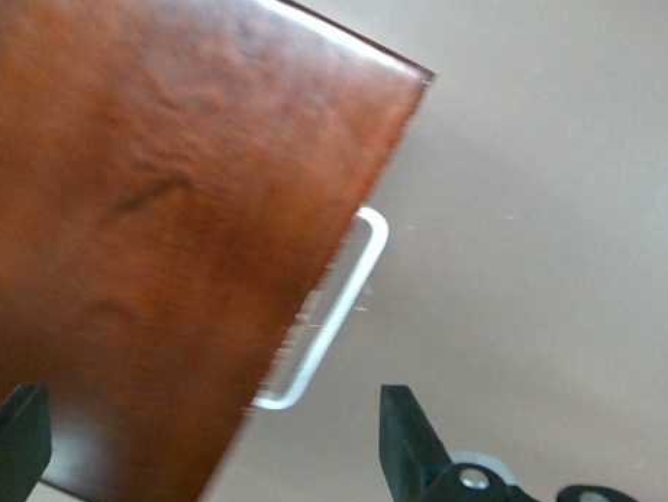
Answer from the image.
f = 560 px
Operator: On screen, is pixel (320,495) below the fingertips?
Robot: yes
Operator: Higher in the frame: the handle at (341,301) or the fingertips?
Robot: the handle at (341,301)
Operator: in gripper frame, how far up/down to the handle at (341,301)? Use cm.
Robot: down by 8 centimetres
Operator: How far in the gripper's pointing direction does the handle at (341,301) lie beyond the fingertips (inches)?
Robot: 15 inches
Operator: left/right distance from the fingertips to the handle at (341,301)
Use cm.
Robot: right by 10 centimetres
